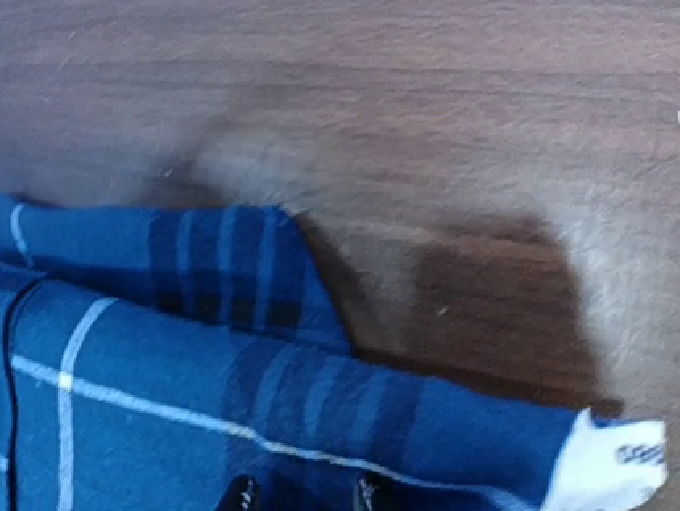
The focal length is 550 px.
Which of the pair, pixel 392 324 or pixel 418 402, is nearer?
pixel 418 402

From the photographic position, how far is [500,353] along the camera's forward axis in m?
0.116

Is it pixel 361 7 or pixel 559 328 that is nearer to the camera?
pixel 559 328

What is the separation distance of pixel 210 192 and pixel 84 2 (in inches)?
3.97

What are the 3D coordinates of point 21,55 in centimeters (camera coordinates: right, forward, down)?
(-12.8, 18.4, -7.9)

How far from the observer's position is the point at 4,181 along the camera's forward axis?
0.586ft

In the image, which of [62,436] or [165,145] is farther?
[165,145]

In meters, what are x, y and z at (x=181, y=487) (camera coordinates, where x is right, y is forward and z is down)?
(-0.030, 0.098, 0.046)

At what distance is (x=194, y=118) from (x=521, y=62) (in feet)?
0.297

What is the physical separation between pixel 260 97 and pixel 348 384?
8.4 cm

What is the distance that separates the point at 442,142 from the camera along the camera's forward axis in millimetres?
125

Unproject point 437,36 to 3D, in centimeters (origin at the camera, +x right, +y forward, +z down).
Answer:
(2.5, 12.7, -5.4)

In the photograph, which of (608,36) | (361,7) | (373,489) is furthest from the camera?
(361,7)

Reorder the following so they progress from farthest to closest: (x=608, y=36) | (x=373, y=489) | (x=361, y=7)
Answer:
(x=361, y=7) > (x=608, y=36) > (x=373, y=489)

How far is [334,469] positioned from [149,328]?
1.83 inches

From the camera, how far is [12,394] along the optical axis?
11.0 cm

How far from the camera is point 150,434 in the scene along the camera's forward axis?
0.327ft

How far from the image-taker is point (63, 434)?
0.105m

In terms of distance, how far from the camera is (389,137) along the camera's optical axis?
129 mm

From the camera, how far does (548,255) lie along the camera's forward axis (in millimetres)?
115

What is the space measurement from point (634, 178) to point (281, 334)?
8.6cm

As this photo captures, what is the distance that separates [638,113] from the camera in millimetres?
109

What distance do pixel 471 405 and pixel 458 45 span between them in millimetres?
85
